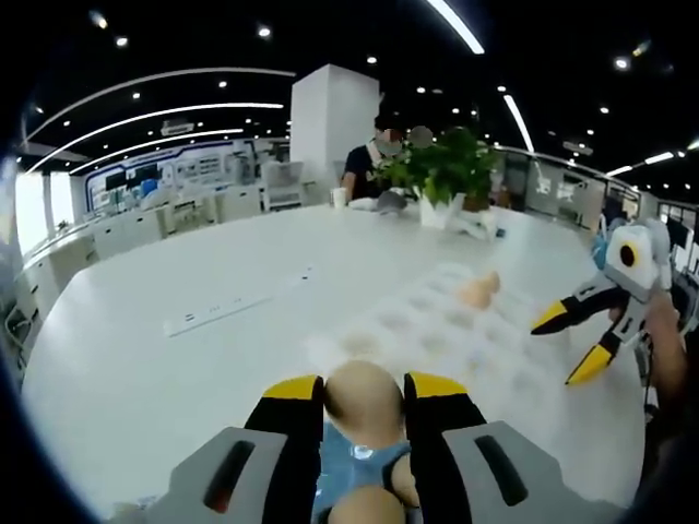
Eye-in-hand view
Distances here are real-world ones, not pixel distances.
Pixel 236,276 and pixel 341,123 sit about 3134 mm from each other.
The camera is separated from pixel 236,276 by 376 mm.
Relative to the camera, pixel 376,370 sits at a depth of 105 mm.
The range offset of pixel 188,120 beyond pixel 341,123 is 954 mm.
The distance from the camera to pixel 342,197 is 968 mm.
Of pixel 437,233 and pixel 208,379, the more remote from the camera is pixel 437,233.
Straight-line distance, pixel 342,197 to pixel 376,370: 936 mm.
